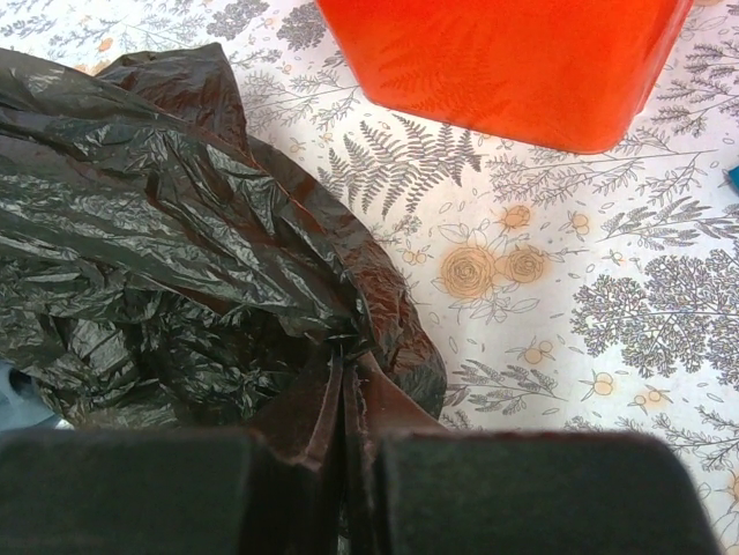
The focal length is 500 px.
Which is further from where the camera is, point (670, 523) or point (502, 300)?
point (502, 300)

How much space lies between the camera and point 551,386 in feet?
1.128

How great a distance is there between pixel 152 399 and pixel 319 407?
0.324 m

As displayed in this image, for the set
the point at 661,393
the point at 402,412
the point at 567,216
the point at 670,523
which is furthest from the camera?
the point at 567,216

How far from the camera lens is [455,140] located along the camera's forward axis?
0.422 m

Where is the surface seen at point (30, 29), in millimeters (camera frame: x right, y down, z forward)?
(-455, -333, 646)

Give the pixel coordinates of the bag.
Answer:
(142, 231)

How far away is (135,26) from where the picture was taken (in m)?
0.586

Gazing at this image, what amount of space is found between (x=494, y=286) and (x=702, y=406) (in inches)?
5.85

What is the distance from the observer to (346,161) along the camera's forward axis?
17.49 inches

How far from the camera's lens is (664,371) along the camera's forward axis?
329 mm

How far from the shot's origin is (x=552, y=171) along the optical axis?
39.1 cm

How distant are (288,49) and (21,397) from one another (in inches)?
16.12

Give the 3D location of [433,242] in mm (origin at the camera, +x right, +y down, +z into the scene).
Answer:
(50, -28, 399)

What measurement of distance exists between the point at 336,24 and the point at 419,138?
0.115 meters

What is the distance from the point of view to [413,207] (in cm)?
41.3

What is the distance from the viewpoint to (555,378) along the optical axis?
0.345 m

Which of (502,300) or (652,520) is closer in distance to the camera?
(652,520)
